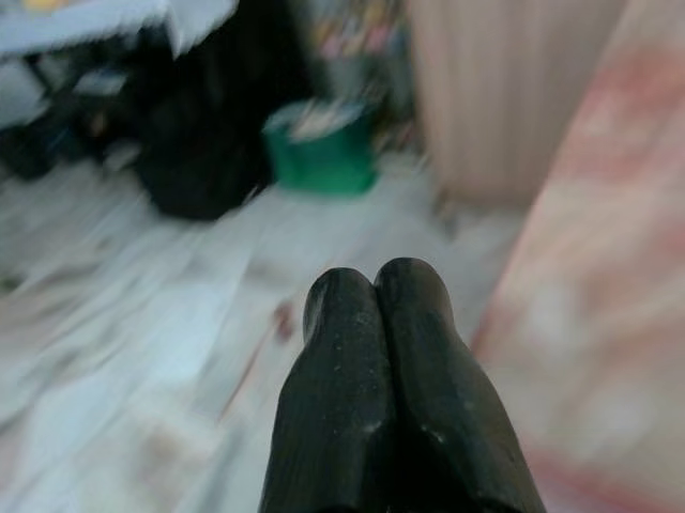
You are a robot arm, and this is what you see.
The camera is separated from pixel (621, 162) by 23.3 cm.
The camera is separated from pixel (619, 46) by 34.3 cm.
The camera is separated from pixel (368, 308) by 7.9 cm.
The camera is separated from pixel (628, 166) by 22.9 cm.
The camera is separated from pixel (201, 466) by 92.8 cm.
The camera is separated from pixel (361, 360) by 6.4 cm.
